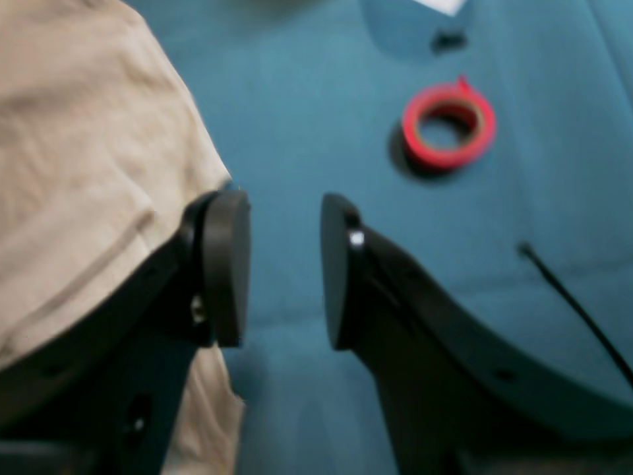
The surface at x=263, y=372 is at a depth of 7.8 in.
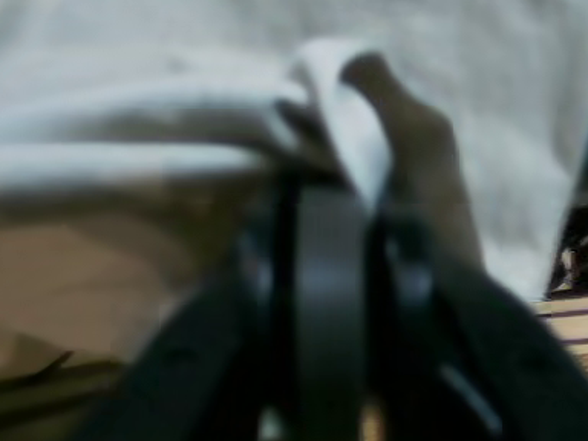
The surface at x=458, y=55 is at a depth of 7.0 in.
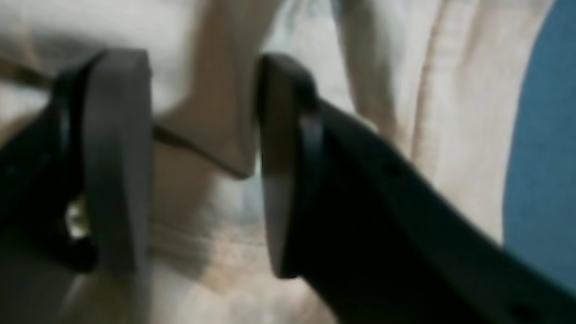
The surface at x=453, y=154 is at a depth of 6.1 in.
